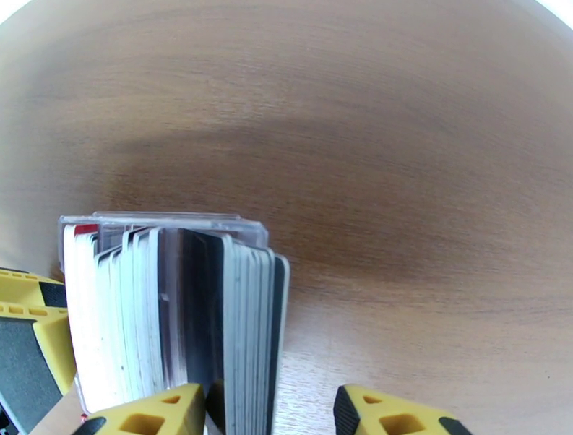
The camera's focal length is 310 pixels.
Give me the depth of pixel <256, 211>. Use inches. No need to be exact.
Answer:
About 6 inches
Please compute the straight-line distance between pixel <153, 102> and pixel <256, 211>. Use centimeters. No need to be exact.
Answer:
About 9 centimeters
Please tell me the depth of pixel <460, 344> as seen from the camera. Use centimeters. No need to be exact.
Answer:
About 14 centimeters
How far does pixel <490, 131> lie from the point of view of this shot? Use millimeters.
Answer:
About 134 millimeters
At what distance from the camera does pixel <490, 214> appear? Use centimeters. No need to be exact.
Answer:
About 13 centimeters
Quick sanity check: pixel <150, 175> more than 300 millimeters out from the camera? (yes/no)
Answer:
No
